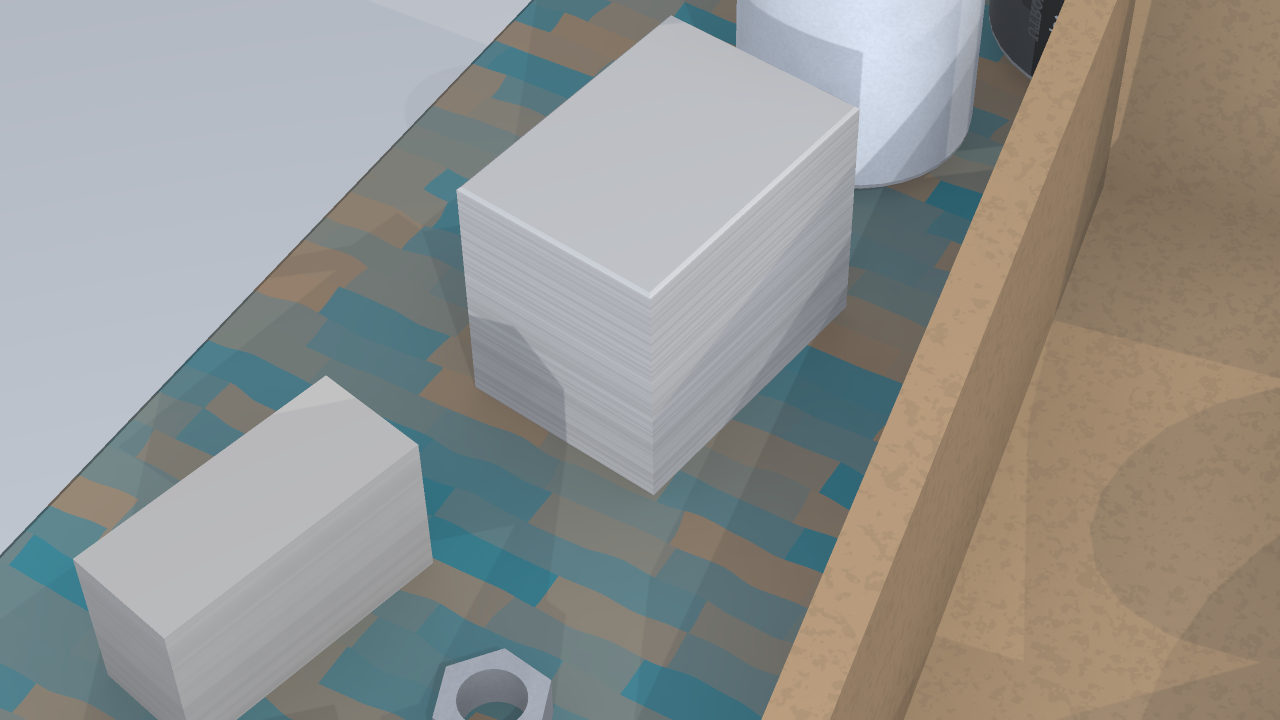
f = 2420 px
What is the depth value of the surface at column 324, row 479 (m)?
0.432 meters
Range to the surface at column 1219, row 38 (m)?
0.487 meters
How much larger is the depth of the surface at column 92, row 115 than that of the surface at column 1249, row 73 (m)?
1.136 meters
